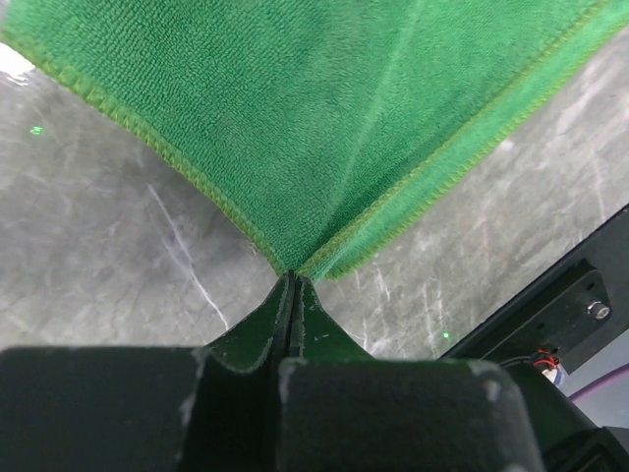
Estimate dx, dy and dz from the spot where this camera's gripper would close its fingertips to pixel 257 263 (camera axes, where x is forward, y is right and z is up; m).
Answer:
(0.018, -0.018, 0.007)

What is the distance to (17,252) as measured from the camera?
133 mm

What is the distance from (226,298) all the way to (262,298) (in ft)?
0.055

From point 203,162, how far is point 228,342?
0.243 ft

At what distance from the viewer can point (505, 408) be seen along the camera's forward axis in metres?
0.031

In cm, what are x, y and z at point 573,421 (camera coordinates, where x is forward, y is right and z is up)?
(21.0, 14.4, -10.1)

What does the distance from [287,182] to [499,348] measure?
189mm

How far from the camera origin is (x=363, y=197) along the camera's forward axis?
6.35 inches

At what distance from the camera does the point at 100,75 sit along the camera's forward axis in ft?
0.368

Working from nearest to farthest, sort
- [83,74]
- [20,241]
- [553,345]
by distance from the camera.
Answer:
[83,74] < [20,241] < [553,345]

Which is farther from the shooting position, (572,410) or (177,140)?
(572,410)

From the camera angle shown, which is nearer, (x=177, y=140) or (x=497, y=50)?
(x=177, y=140)

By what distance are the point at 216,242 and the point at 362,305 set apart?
8.6cm

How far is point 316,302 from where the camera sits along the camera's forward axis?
11.4 centimetres

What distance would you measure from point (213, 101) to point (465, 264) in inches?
6.13

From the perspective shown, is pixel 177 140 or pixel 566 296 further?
pixel 566 296

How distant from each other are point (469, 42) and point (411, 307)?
5.23 inches

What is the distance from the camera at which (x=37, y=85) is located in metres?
0.112

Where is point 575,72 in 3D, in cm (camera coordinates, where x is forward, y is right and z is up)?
(16.9, 11.6, 7.4)

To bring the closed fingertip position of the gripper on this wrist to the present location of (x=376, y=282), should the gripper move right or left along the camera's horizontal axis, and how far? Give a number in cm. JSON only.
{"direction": "right", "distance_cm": 3.8}

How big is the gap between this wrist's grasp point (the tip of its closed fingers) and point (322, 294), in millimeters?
42

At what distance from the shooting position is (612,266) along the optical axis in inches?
10.03

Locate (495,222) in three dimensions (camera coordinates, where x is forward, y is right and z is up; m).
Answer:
(0.203, 0.097, 0.008)

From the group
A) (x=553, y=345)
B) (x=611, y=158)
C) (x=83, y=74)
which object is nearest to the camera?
(x=83, y=74)

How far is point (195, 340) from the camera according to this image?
17.8 centimetres

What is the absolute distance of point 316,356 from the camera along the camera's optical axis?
7.5cm

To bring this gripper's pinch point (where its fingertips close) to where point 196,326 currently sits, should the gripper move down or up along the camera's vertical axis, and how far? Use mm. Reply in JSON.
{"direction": "down", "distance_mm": 22}
